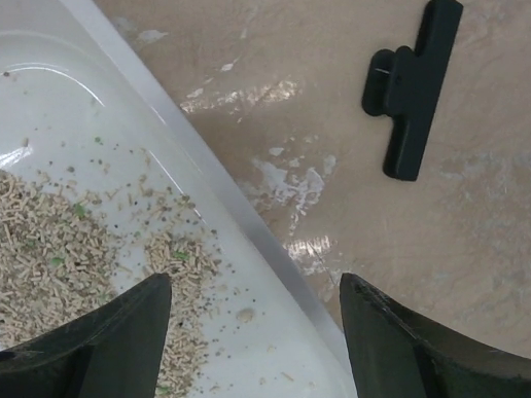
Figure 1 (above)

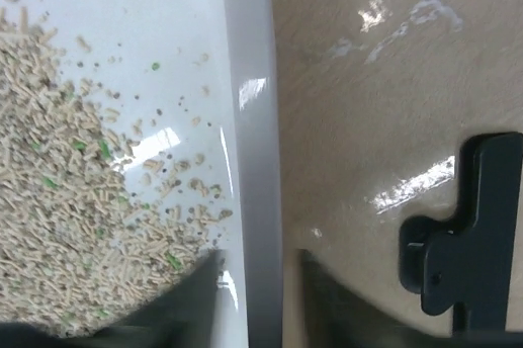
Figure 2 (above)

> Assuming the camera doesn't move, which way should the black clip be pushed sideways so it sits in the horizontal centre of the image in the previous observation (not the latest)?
left
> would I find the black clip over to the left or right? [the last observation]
right
